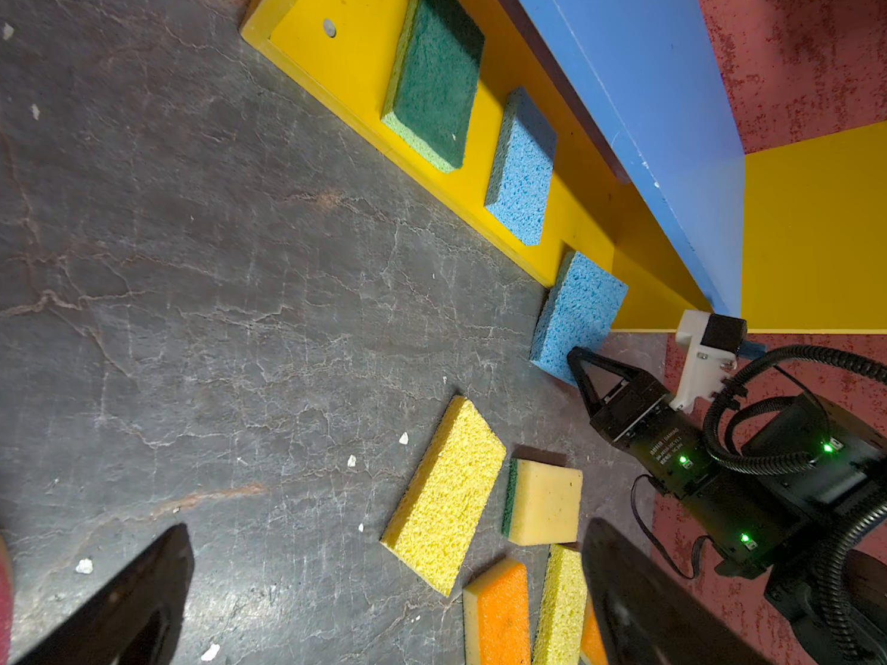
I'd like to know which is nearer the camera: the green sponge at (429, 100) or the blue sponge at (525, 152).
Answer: the green sponge
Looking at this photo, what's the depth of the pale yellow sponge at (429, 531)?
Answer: approx. 11.5 inches
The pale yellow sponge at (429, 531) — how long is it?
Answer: approx. 4.6 inches
